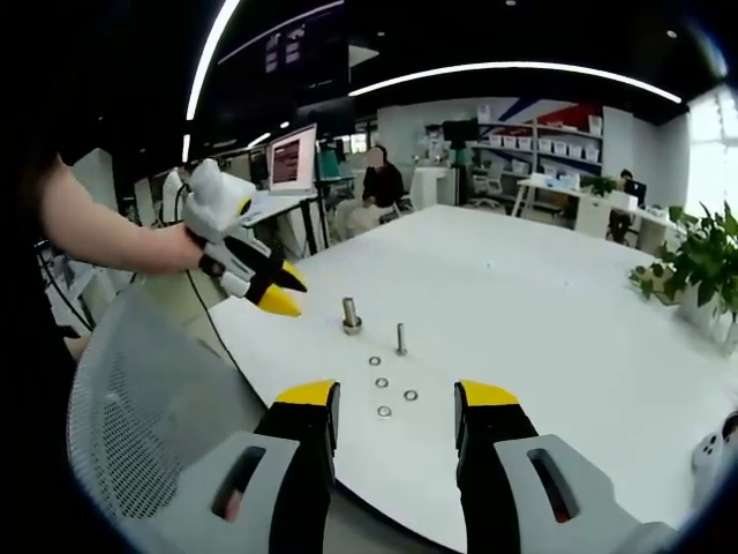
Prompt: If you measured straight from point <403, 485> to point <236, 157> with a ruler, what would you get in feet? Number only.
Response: 18.9

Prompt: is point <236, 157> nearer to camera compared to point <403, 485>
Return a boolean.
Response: false

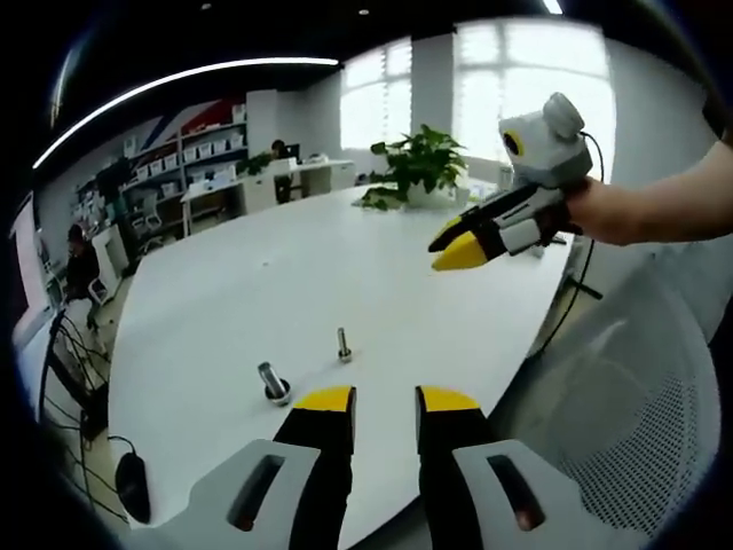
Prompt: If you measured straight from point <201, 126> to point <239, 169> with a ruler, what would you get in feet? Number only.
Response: 8.0

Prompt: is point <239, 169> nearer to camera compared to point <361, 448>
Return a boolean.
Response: false

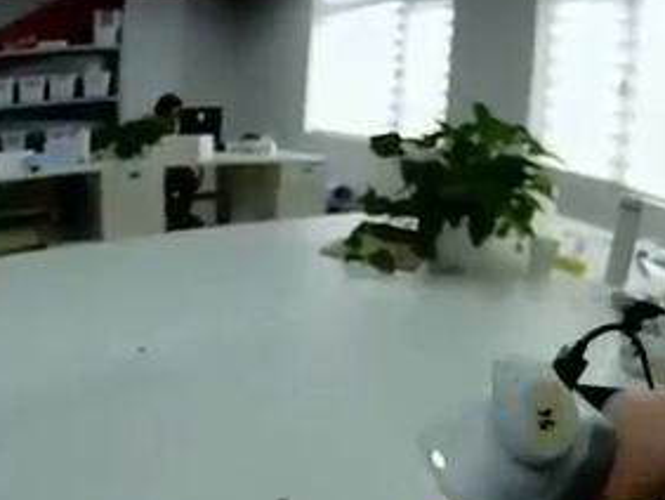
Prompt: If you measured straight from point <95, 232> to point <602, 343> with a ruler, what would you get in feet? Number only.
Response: 10.0

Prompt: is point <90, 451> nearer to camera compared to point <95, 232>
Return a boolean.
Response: true

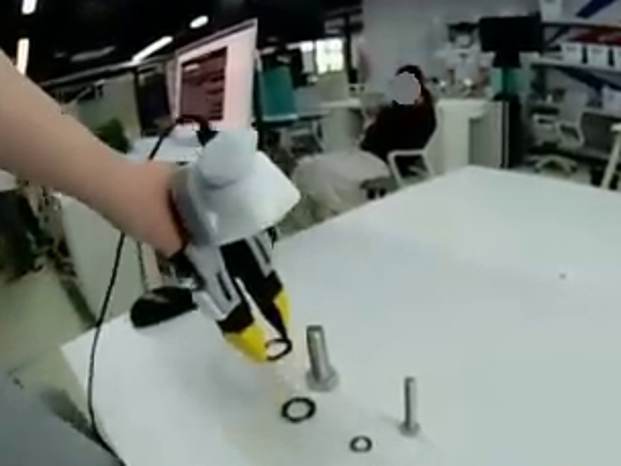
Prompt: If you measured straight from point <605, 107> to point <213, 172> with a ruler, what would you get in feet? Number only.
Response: 17.7

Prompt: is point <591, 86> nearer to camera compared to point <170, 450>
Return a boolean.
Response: false

